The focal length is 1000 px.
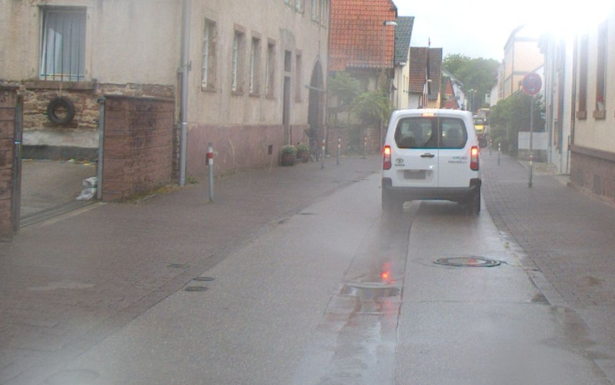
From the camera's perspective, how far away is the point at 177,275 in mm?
9716

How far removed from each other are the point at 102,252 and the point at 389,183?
740 cm

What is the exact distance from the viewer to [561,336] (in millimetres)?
7368

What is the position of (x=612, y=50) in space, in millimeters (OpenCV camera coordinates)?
(6532, -2905, 20915)

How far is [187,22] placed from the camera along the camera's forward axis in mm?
21304

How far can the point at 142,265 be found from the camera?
33.0ft

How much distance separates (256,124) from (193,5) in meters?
6.81

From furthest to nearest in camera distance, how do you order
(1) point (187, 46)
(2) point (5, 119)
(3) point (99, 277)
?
(1) point (187, 46)
(2) point (5, 119)
(3) point (99, 277)

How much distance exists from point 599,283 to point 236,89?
17959 millimetres

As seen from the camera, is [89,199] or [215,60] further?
[215,60]

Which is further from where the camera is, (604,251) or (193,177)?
(193,177)

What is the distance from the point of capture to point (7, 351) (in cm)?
648

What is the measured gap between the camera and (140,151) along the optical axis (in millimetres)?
17964

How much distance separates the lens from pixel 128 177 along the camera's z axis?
17258 millimetres

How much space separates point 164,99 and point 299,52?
47.2 ft

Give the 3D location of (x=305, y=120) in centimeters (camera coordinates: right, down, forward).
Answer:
(-6, -252, 3699)

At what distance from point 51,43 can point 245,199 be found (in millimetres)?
6366

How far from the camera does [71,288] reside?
8690 millimetres

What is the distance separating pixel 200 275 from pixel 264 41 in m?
19.8

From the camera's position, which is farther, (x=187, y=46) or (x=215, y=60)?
(x=215, y=60)

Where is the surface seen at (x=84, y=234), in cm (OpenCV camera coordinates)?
(-272, 48, 1285)

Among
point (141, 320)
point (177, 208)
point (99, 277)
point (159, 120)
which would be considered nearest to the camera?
point (141, 320)

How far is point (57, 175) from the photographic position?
19574 millimetres
